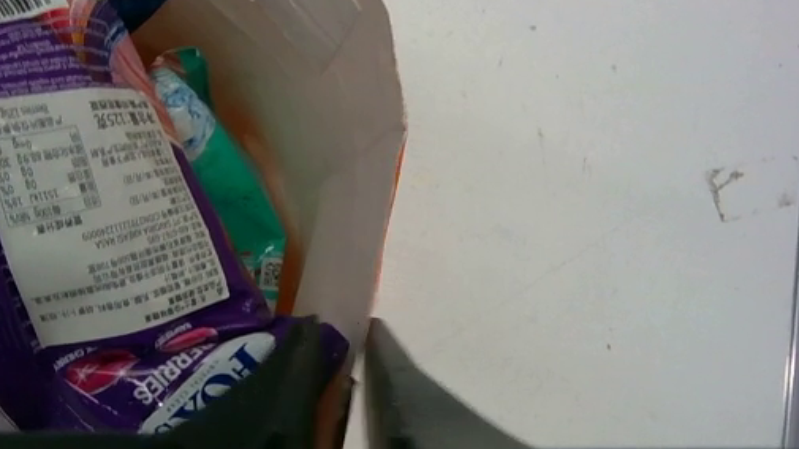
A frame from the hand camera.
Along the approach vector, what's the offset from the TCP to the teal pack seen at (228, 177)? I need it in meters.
0.061
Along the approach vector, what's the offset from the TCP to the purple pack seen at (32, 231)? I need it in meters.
0.011
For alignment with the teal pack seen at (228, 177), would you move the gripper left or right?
left
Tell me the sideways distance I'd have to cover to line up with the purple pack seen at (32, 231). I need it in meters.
0.069 to the left
